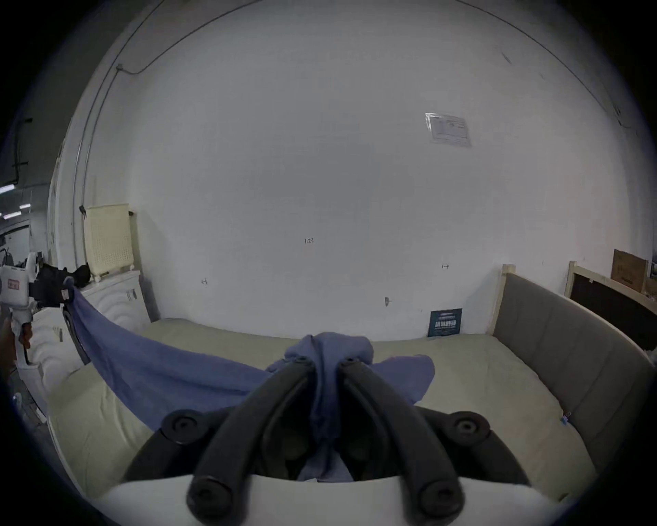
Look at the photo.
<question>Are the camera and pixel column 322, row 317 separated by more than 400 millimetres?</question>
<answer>Yes</answer>
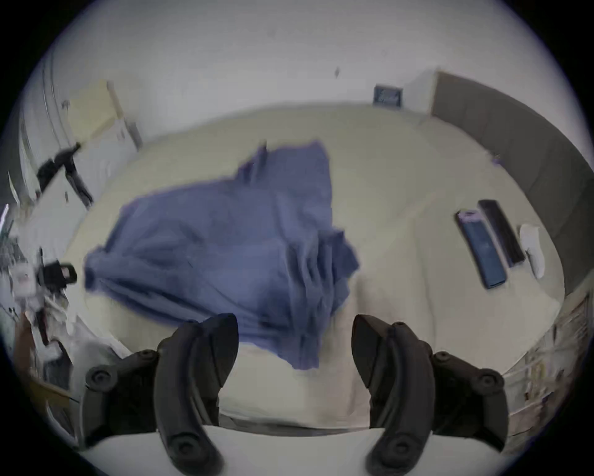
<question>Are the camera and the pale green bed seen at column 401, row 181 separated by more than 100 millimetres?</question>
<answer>Yes</answer>
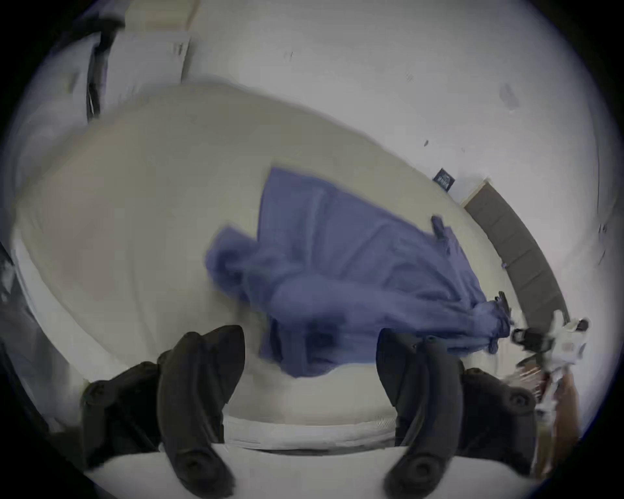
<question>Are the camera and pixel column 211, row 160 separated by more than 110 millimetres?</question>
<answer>Yes</answer>
